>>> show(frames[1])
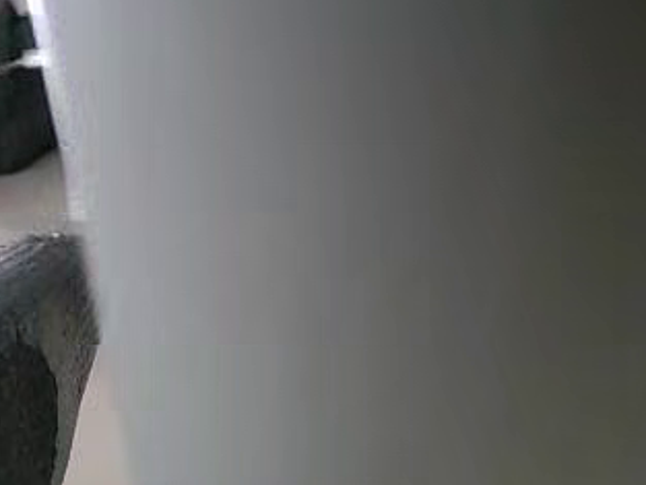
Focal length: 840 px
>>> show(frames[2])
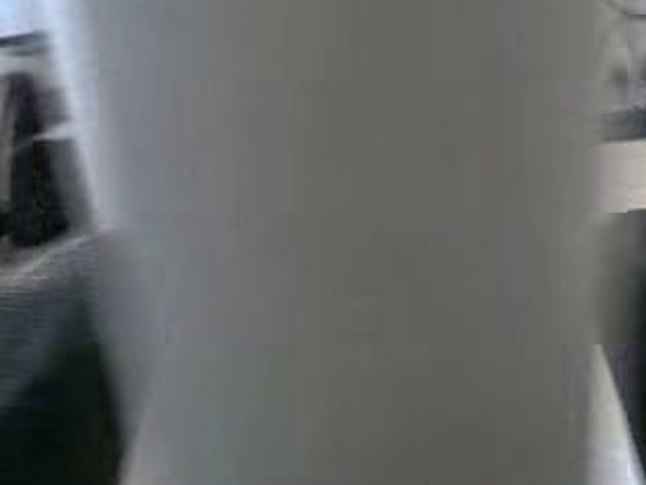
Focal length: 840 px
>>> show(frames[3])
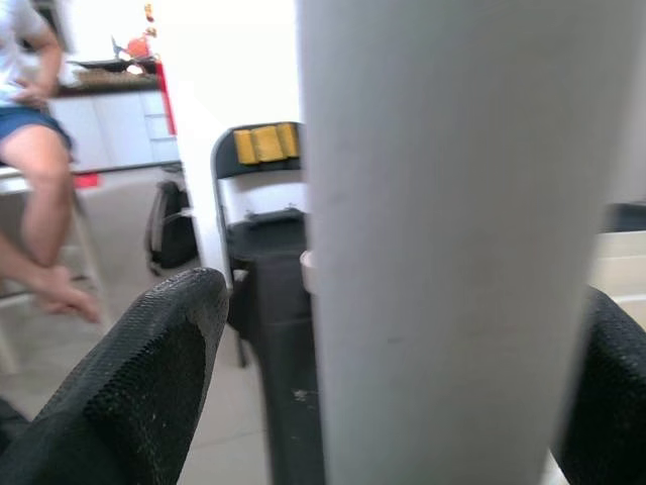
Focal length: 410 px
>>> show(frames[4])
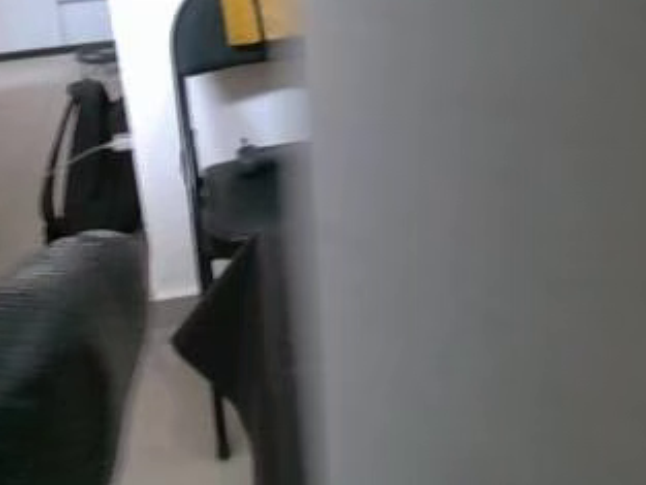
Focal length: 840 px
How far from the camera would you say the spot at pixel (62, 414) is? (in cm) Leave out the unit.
7.2
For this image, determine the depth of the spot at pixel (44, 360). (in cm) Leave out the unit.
7.0
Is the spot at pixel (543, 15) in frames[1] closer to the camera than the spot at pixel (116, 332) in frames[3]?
Yep
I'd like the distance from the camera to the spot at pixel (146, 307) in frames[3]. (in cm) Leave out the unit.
7.2
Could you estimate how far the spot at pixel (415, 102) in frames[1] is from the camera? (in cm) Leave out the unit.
4.4
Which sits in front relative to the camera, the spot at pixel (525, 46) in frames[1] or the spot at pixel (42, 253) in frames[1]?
spot at pixel (525, 46) in frames[1]
